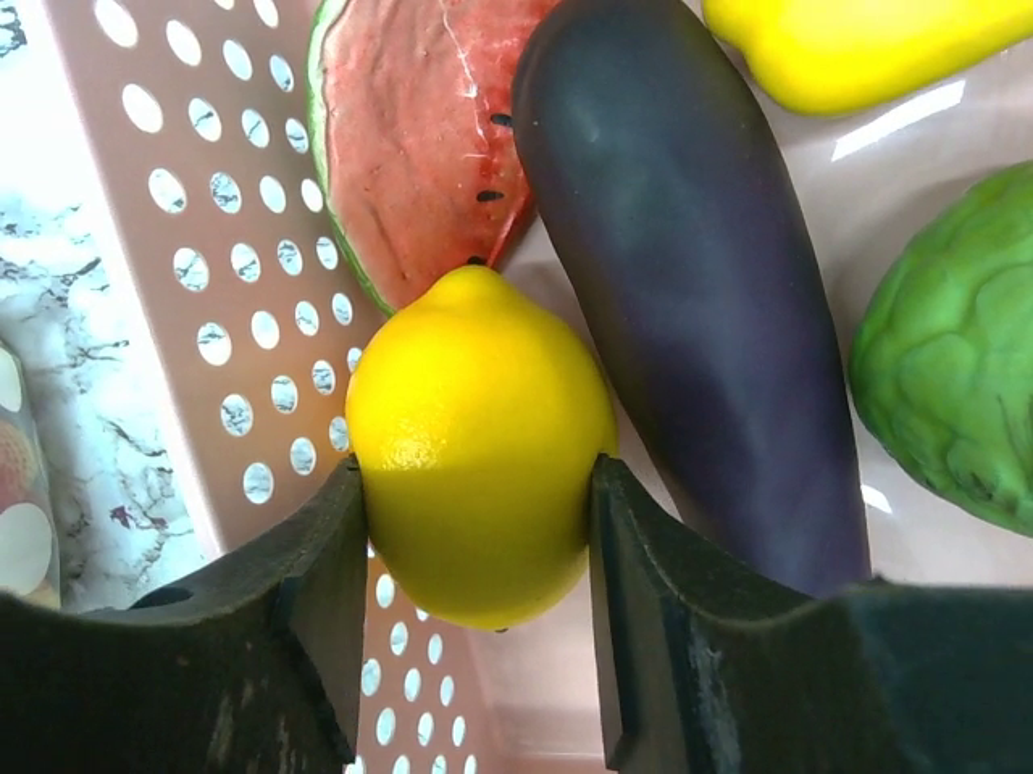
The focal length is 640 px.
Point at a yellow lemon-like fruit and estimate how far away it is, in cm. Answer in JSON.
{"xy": [478, 410], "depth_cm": 12.5}
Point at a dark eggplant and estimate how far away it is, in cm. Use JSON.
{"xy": [651, 157], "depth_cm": 11.8}
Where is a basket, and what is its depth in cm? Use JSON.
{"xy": [255, 323], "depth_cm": 13.5}
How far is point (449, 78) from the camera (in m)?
0.14
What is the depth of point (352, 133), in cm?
13.9
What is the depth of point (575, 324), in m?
0.17
